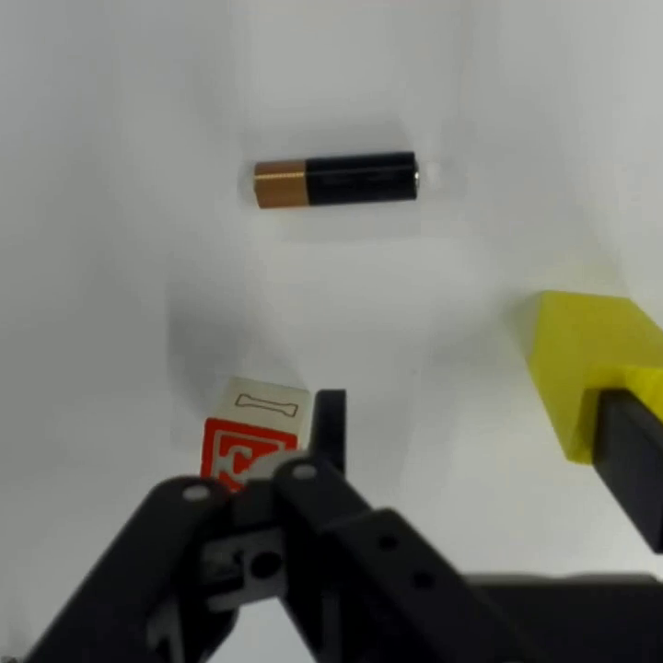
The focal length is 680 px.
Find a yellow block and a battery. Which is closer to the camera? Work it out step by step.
Yellow block: at (602, 348), depth ≈ 16.8 cm
Battery: at (361, 178), depth ≈ 18.8 cm
Comparison: 16.8 < 18.8
Answer: yellow block
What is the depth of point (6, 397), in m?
0.239
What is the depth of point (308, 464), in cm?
12.4
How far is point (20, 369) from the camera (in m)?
0.234
